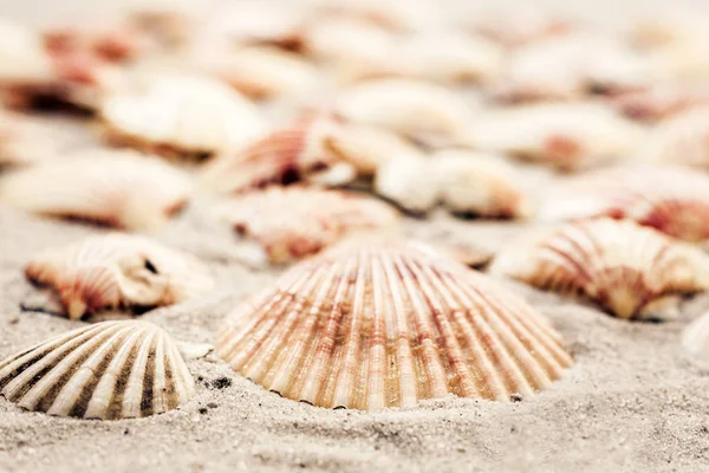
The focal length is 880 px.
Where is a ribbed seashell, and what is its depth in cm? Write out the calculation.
Position in the image: (388, 332)
Edge pixels: (225, 325), (558, 339)
Apparent span = sqrt((558 - 225)^2 + (339 - 325)^2) = 333 px
Physical span ≈ 5.6 cm
Distance from the camera = focal length * physical span / apparent span = 880 * 5.6 / 333 = 14.8 cm
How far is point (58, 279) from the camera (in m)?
0.16
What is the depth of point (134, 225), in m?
0.19
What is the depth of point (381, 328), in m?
0.15
